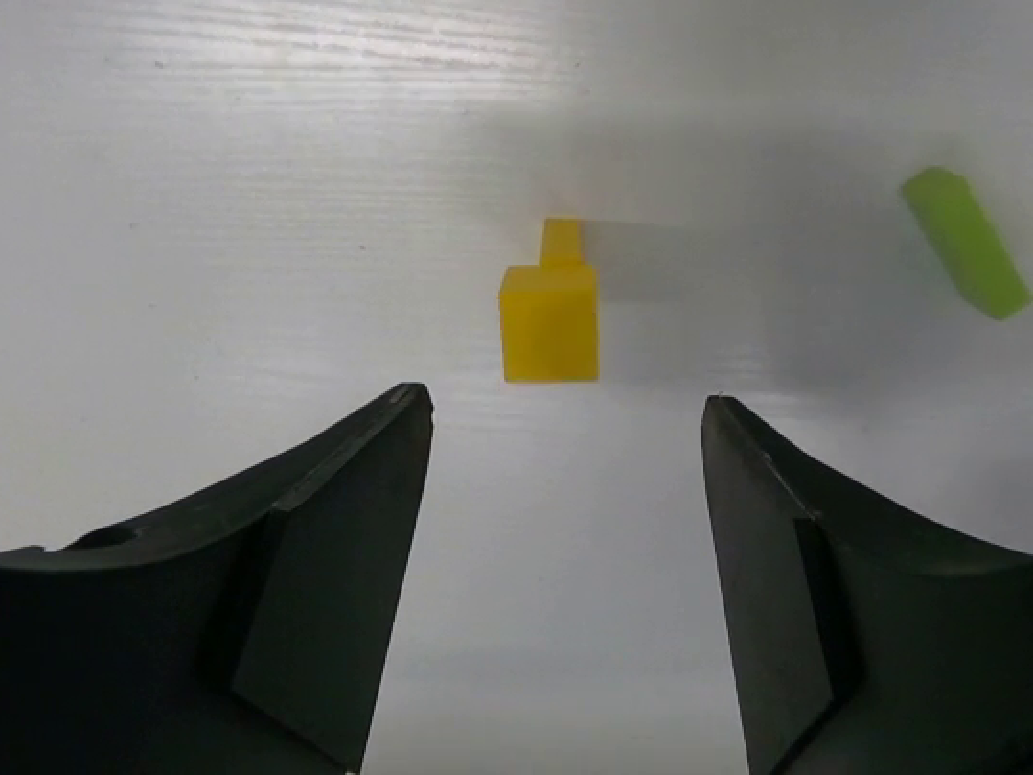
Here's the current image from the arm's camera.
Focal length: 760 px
camera depth of the lime-green bar located at (961, 233): 23.5 cm
true length of the lime-green bar located at (961, 233): 5.4 cm
width of the lime-green bar located at (961, 233): 2.0 cm
breadth of the narrow yellow block located at (547, 304): 2.4 cm
